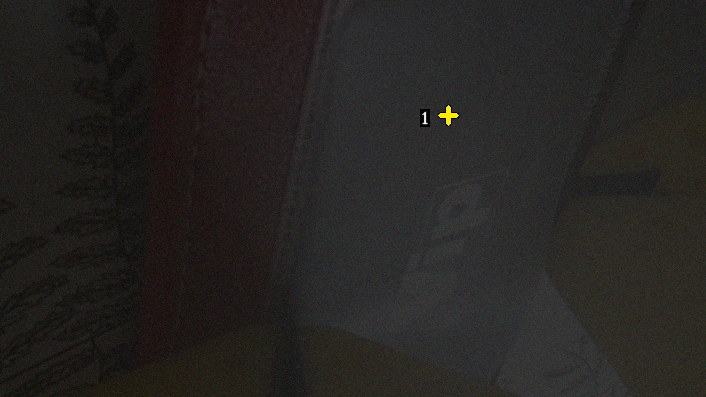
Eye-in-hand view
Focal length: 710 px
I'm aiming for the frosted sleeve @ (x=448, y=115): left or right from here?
I'm going with right.
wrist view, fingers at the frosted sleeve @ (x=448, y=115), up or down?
Camera frame says up.
